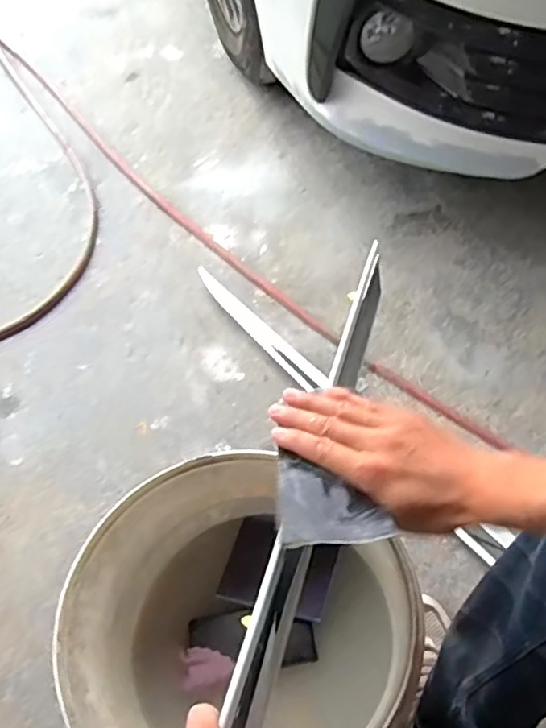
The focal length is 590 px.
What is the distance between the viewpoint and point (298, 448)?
0.44 meters

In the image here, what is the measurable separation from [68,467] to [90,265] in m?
0.42

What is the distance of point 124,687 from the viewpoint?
57.1 centimetres

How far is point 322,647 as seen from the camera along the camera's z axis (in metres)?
0.73

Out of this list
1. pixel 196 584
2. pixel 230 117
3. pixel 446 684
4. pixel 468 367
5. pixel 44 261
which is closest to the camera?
pixel 446 684

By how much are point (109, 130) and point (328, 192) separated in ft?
1.75

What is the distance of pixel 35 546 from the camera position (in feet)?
3.01

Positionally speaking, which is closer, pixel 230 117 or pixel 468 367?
pixel 468 367

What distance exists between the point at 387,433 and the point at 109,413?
709mm

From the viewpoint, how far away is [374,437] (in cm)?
41.9

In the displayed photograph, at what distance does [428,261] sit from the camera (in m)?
1.13

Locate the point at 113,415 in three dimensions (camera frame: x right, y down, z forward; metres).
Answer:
(-0.267, 0.094, 1.029)

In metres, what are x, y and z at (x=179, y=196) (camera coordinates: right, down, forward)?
(-0.183, -0.329, 1.284)

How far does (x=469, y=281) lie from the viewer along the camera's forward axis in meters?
1.08

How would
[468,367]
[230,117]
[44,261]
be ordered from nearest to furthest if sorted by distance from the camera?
[468,367]
[44,261]
[230,117]

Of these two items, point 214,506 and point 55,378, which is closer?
point 214,506

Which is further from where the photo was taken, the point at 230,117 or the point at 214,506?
the point at 230,117

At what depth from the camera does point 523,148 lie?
91.1 cm

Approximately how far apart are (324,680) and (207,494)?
311 millimetres

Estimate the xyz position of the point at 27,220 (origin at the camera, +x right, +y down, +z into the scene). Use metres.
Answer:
(-0.488, -0.277, 1.293)

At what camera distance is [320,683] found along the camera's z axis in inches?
27.49

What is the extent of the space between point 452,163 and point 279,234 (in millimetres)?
360

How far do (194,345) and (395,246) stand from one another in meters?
0.43
